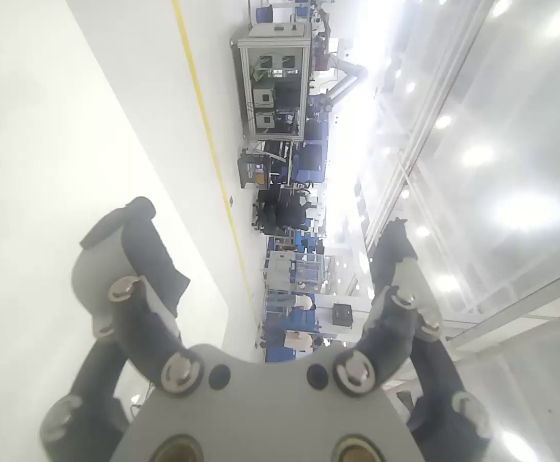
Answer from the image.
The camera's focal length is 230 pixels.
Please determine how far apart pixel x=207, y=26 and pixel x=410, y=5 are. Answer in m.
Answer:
11.57 m
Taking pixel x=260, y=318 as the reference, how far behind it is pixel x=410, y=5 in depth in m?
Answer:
2.12 m
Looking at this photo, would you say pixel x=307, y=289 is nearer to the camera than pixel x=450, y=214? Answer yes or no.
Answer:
Yes
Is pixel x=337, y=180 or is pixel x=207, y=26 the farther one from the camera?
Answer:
Pixel x=337, y=180
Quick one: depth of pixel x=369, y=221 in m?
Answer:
11.12 m
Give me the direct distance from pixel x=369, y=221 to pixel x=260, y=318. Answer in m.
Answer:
7.32 m
